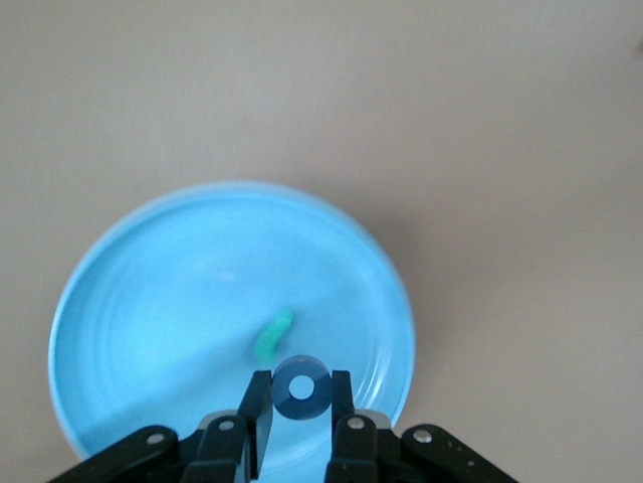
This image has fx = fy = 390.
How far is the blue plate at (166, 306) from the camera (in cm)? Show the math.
Actual span ≈ 18.7 cm
Edges: (53, 331), (404, 292)
Apparent span = √((404 - 53)² + (331 - 292)²) = 353 px
Depth = focal length × actual span / apparent span = 390 × 18.7 / 353 = 20.7 cm
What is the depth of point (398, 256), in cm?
24.6
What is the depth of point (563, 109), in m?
0.248
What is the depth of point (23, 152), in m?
0.206
